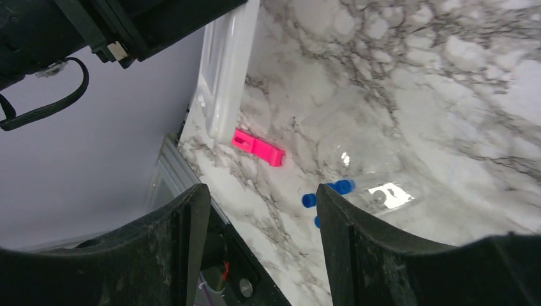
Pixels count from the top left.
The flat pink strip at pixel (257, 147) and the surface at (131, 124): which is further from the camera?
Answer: the surface at (131, 124)
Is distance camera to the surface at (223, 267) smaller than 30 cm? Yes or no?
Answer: no
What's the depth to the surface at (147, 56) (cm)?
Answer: ~17.0 cm
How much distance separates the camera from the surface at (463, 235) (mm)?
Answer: ~248 mm
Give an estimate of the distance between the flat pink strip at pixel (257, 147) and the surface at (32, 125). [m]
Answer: ~0.384 m
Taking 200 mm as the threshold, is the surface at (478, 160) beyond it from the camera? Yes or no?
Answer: yes
